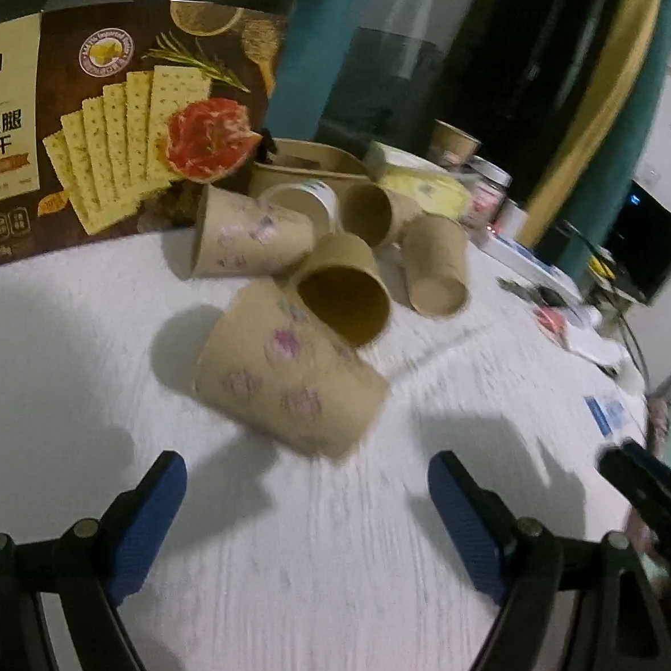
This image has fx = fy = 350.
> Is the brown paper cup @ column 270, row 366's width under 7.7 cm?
Yes
